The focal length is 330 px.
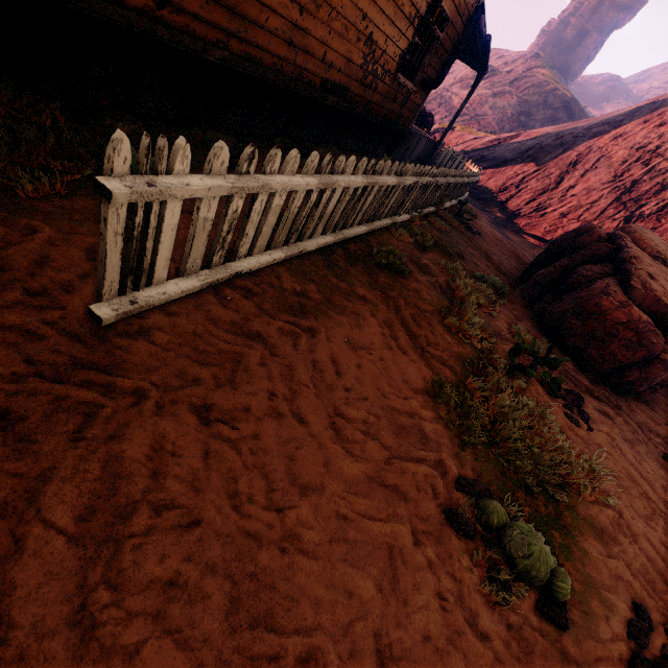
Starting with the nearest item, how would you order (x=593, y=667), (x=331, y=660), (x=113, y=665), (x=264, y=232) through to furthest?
1. (x=113, y=665)
2. (x=331, y=660)
3. (x=593, y=667)
4. (x=264, y=232)

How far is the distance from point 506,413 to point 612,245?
5.05 metres

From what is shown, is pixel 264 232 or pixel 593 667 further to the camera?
pixel 264 232

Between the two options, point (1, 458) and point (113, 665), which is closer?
point (113, 665)

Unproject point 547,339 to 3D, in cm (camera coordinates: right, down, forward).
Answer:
(349, 9, 546)

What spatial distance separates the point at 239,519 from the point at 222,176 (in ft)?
5.93

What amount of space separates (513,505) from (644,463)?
113 inches

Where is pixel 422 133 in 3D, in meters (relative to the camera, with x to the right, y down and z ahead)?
(3.26, -7.43, 12.36)

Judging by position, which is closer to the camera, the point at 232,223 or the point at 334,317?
the point at 232,223

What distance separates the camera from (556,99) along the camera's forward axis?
36.1 meters

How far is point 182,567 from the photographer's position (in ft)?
4.26

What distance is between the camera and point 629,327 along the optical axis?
4.81 m

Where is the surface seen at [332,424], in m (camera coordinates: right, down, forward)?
(-0.01, 0.59, 2.19)

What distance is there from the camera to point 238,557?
143 cm

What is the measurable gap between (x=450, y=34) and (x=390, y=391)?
10.0 m

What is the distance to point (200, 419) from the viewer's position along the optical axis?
1790 mm

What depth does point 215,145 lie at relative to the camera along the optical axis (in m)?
1.79

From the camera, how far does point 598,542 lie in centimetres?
254

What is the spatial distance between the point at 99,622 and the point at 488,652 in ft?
5.58

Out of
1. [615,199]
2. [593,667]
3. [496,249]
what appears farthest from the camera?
[615,199]

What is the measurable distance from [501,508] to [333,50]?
6926 mm

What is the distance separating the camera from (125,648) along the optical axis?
42.9 inches

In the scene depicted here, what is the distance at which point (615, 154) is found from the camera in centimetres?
1271
